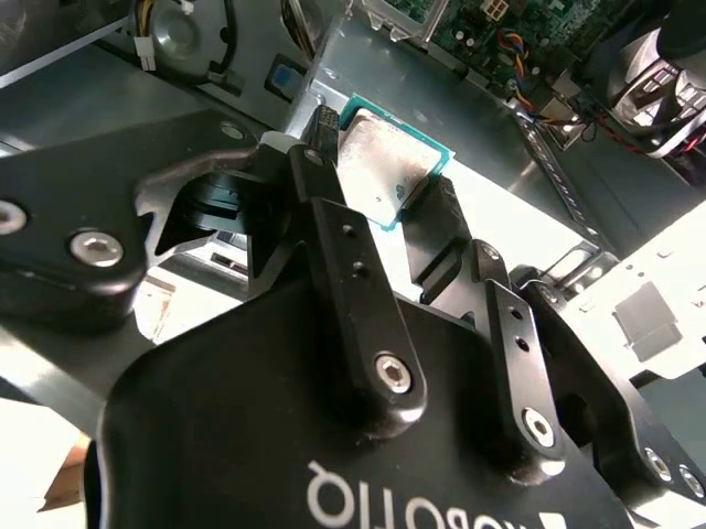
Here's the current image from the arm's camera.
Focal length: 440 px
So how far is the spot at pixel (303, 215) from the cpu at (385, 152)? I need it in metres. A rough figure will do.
0.06 metres
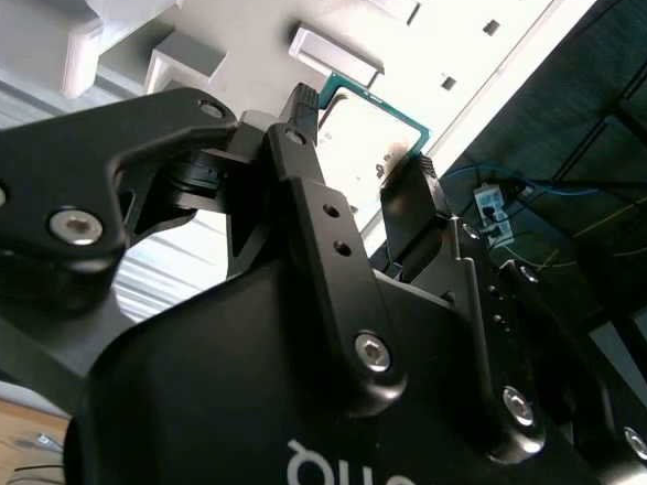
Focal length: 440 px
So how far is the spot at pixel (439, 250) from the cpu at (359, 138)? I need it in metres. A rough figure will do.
0.05 metres
